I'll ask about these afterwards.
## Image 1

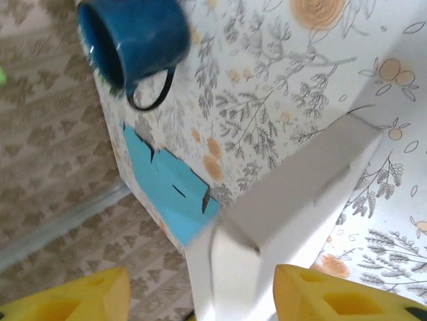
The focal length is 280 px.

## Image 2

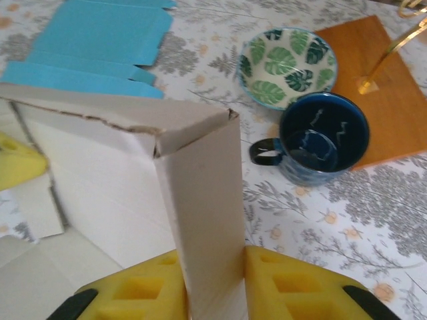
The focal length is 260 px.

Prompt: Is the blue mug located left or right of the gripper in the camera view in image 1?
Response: left

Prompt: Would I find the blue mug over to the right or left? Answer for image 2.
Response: right

